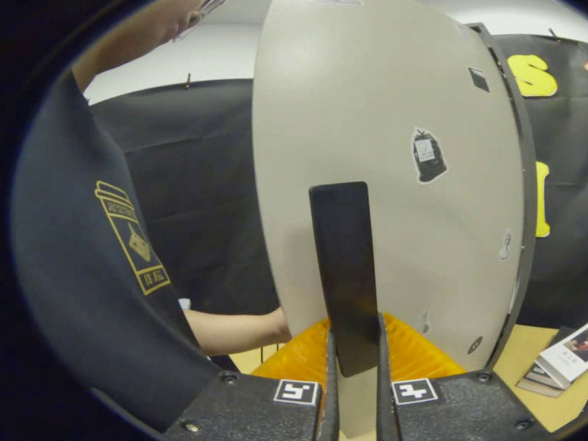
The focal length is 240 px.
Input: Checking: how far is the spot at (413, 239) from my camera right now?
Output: Maybe 136 mm.
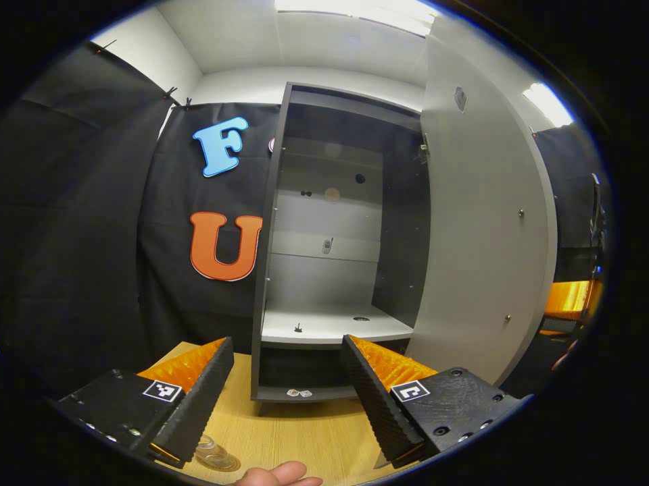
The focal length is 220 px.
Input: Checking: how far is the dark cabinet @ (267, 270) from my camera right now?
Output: Maybe 376 mm.
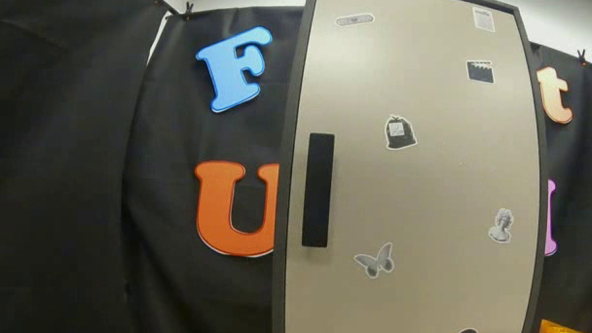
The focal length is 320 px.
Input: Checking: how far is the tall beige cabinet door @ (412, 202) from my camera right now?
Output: Maybe 362 mm.
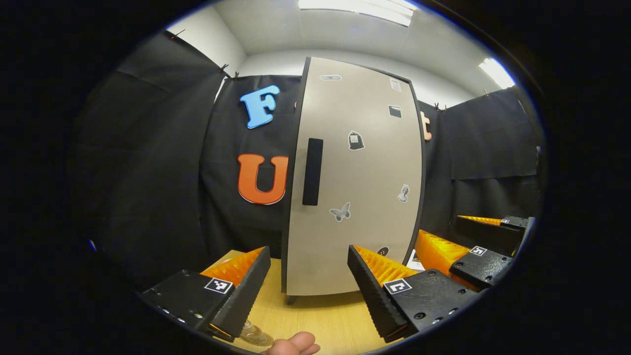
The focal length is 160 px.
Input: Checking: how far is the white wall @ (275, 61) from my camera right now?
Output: Maybe 894 mm.
